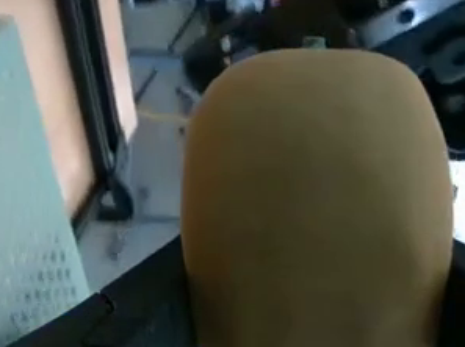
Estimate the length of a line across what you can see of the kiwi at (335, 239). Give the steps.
Physical span ≈ 4.5 cm
Edge pixels: (182, 239), (451, 239)
Span in pixels = 451 − 182 = 269 px
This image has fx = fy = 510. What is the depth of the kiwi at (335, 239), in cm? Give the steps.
Distance from the camera = focal length × physical span / span in pixels = 510 × 4.5 / 269 = 8.5 cm
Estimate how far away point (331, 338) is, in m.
0.082
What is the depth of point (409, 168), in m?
0.079
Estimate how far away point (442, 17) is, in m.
0.177
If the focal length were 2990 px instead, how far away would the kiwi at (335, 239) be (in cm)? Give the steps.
Distance from the camera = focal length × physical span / span in pixels = 2990 × 4.5 / 269 = 50.0 cm
